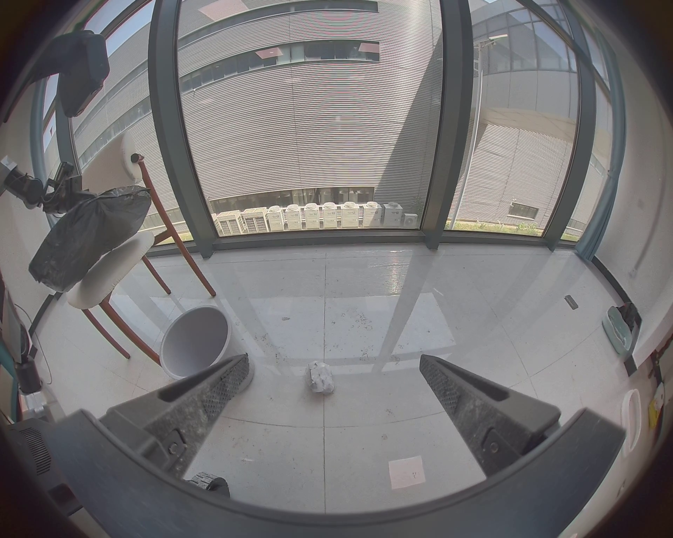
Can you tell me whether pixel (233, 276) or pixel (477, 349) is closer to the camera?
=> pixel (477, 349)
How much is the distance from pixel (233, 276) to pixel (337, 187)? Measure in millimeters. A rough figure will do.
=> about 745 mm
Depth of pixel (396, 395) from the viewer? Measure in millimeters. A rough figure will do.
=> about 466 mm
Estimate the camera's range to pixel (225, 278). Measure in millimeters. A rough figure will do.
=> about 888 mm
